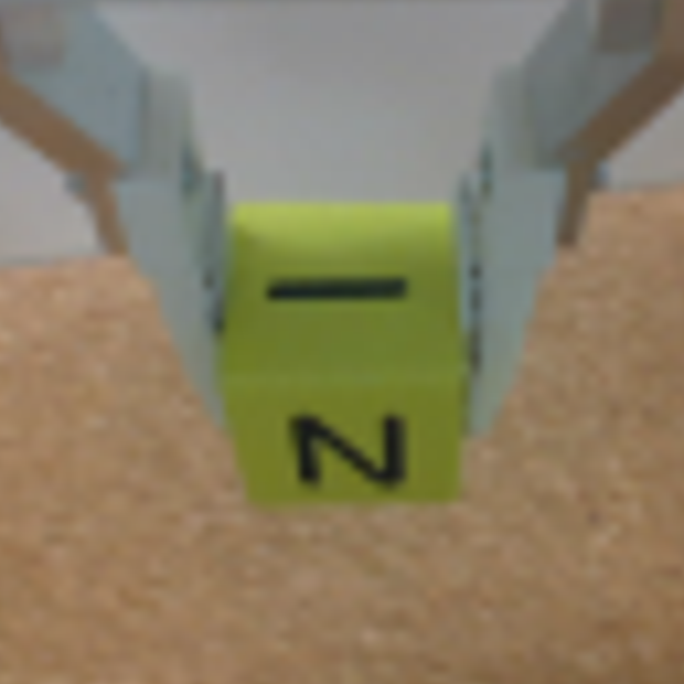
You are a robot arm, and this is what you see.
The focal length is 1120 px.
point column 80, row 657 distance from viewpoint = 13 inches.
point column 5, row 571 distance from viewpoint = 14 inches.
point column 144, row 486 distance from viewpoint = 14 inches.
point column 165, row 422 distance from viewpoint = 15 inches.
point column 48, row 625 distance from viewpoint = 13 inches.
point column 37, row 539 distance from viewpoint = 14 inches.
